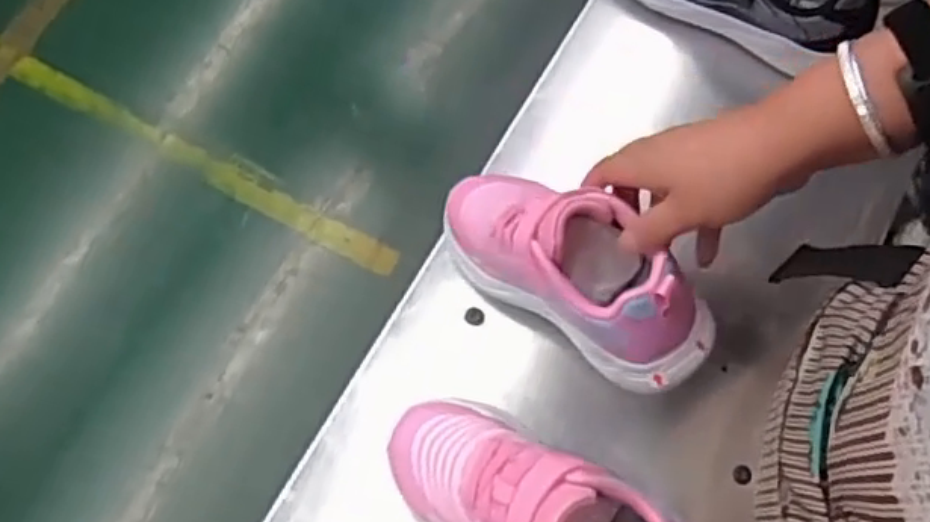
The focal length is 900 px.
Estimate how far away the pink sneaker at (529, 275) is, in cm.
52.5
